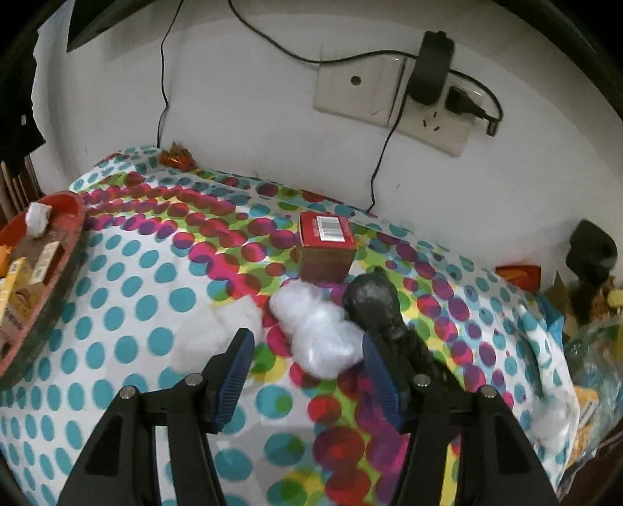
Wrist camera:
### From this photo, how wide is the white wad in cm?
4.3

### need distance the white wad @ (x=315, y=331) to the cloth @ (x=129, y=272)
Give it in cm.
19.0

### I'd like to know which is nearer the camera: the cloth or the white wad.
white wad

